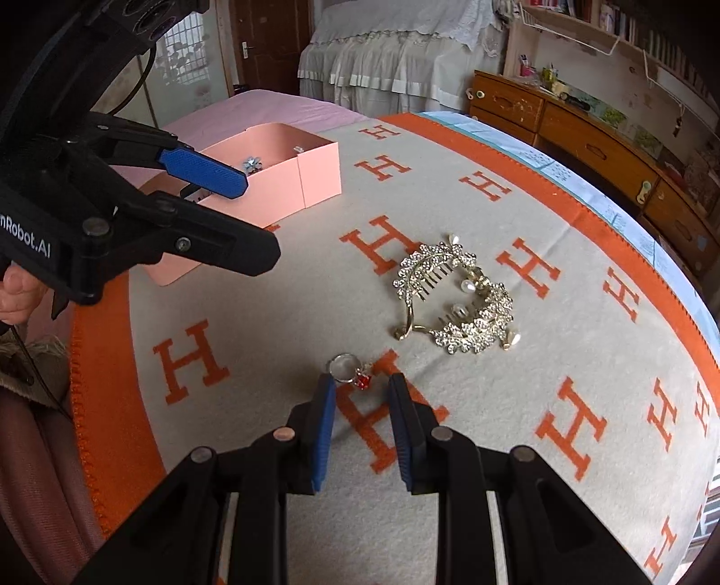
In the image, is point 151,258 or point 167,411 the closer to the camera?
point 151,258

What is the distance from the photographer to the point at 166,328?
0.150 meters

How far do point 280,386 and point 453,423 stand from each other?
0.086 m

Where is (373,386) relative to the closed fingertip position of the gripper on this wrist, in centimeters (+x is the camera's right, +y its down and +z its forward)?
(0.5, 0.0, 0.1)

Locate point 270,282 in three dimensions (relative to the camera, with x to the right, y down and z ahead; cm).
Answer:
(-5.8, -1.8, 16.9)

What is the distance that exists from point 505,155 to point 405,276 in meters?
0.285

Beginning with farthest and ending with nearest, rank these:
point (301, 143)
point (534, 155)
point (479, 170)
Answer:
point (534, 155) → point (479, 170) → point (301, 143)

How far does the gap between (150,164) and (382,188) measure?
0.616 ft

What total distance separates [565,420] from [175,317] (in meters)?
0.247

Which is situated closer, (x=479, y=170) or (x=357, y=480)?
(x=357, y=480)

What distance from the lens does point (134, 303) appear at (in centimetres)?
16.3

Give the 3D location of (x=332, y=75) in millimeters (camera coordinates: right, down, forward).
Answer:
(-177, -1474, 1256)

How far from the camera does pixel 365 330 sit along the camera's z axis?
0.148m

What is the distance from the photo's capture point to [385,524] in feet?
0.301

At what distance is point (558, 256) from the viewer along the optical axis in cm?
18.3

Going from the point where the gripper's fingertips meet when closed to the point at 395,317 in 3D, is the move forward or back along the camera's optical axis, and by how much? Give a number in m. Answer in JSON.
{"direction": "forward", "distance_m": 0.023}

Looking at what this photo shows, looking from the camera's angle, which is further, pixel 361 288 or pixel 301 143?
pixel 301 143

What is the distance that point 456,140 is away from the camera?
31.0 cm

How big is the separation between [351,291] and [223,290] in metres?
0.085

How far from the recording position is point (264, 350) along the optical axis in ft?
0.464

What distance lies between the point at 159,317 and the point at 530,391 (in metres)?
0.238

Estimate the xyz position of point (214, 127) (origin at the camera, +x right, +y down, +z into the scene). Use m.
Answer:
(-0.610, -0.761, 0.838)

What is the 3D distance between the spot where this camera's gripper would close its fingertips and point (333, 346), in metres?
0.027

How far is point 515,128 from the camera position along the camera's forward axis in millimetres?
791

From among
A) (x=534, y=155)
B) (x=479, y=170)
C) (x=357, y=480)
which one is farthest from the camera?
(x=534, y=155)

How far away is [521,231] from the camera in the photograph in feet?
0.649

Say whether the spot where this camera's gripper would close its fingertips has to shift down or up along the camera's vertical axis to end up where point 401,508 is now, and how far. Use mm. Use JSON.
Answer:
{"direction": "down", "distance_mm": 49}
